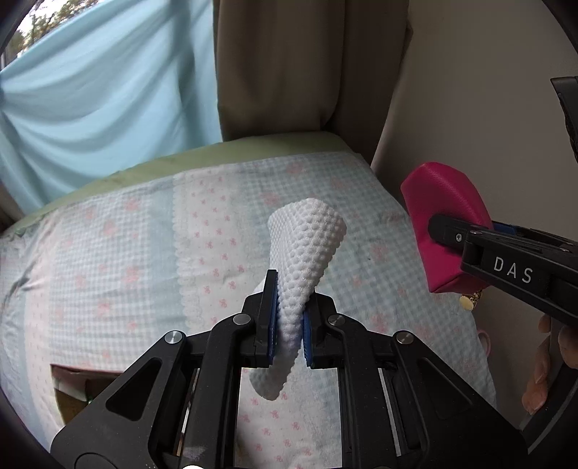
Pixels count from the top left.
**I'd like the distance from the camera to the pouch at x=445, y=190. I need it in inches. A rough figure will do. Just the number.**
5

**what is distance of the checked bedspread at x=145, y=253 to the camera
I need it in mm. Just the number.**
431

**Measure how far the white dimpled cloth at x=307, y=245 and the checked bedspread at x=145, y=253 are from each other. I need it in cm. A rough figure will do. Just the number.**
48

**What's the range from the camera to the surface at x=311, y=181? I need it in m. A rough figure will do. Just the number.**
0.58

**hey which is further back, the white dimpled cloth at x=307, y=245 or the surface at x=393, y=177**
surface at x=393, y=177

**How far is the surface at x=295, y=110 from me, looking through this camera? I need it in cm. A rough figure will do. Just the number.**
61

